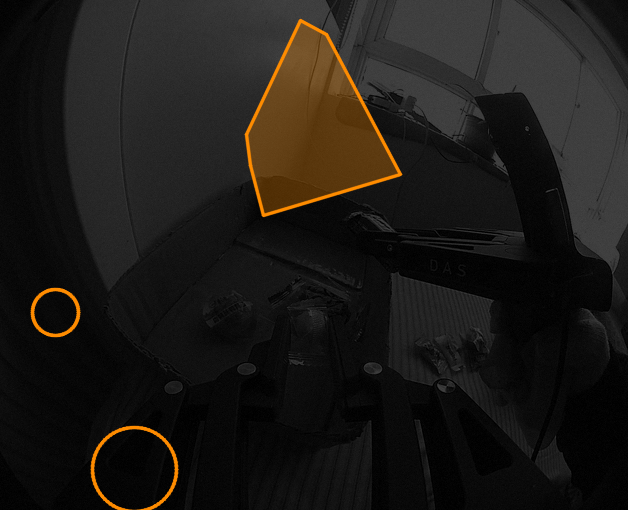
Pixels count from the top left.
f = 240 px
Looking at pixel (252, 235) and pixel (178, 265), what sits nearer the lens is pixel (178, 265).
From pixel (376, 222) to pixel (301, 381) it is 0.136 meters.
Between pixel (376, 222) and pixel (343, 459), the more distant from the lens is pixel (376, 222).
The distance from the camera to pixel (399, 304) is 0.260 meters.
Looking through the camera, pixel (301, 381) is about 0.163 meters away.
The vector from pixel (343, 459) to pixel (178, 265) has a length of 0.194 meters.
